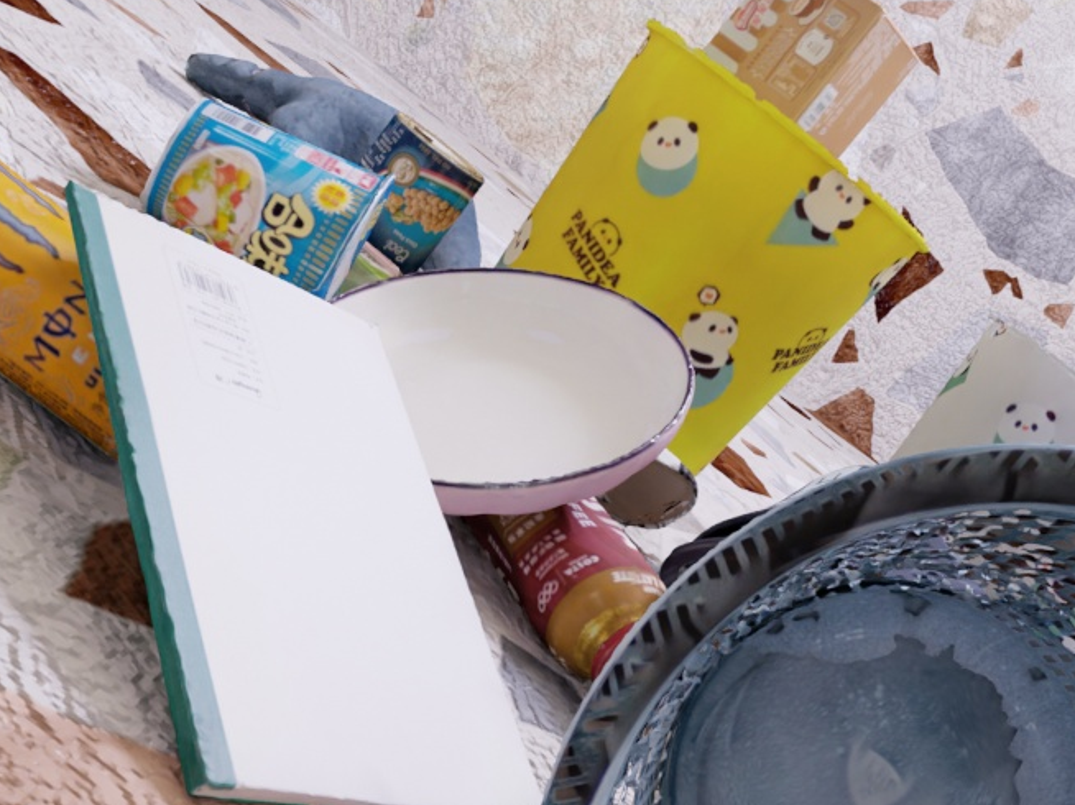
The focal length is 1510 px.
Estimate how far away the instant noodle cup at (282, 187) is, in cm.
81.2
